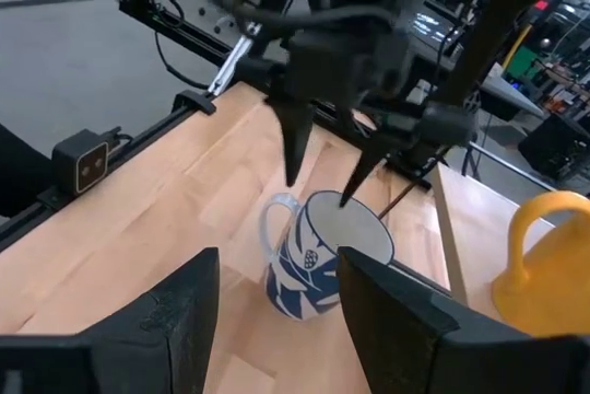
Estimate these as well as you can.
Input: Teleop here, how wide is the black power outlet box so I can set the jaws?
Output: 5.3cm.
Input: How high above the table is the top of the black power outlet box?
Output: 5.3cm.
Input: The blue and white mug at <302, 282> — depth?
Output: 30.5cm.
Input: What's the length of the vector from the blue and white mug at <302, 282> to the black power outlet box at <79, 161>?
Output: 22.1cm.
